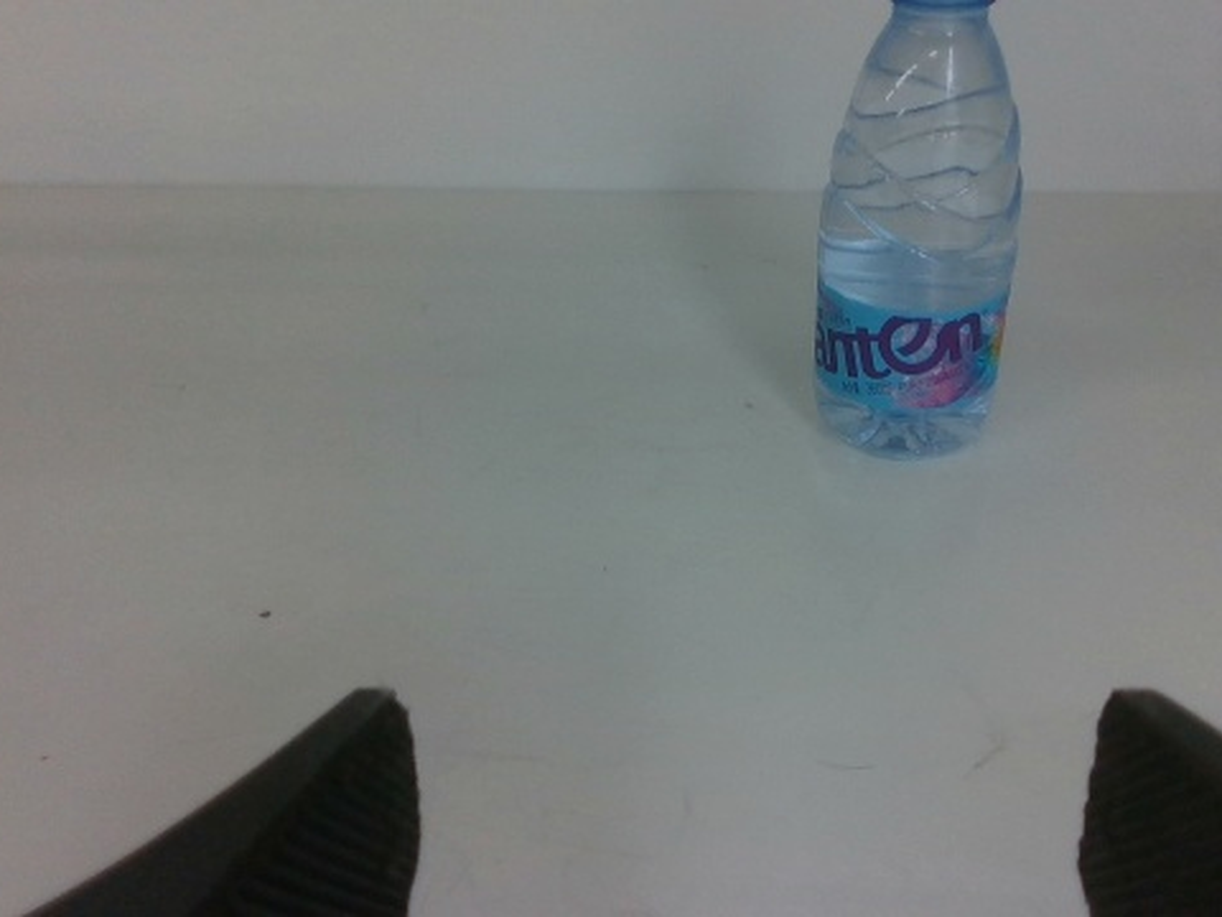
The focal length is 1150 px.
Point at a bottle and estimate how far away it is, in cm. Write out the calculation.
Pixel: (925, 192)
Edge pixels: (820, 221), (1013, 233)
Size in pixels = sqrt((1013 - 820)**2 + (233 - 221)**2) = 193 px
True size ~ 6.1 cm
Distance = focal length * true size / size in pixels = 1150 * 6.1 / 193 = 36.3 cm
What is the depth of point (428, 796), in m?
0.292
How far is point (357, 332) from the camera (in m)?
0.495
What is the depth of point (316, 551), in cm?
37.4
